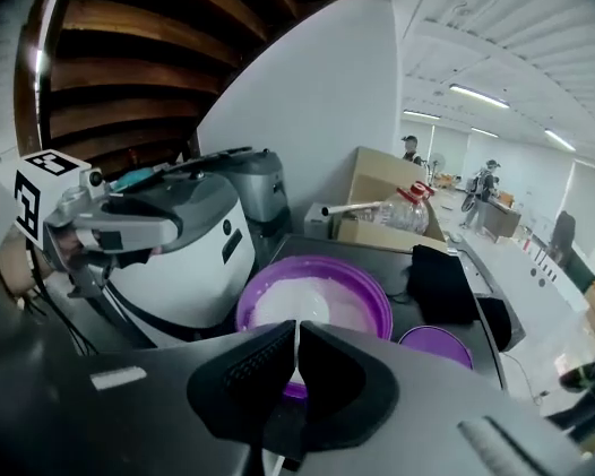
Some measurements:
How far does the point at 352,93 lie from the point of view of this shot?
93.9 centimetres

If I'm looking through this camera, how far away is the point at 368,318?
18.6 centimetres

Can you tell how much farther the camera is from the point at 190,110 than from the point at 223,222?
57.8 centimetres

